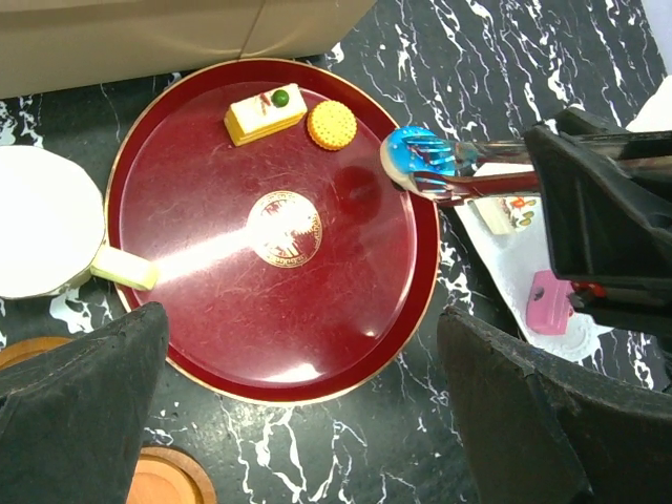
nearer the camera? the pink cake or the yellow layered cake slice the yellow layered cake slice
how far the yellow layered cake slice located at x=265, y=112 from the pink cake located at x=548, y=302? roughly 35.7 centimeters
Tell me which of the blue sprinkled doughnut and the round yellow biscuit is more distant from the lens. the round yellow biscuit
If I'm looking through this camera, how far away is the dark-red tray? roughly 38.2 centimeters
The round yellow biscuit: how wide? roughly 4.8 centimeters
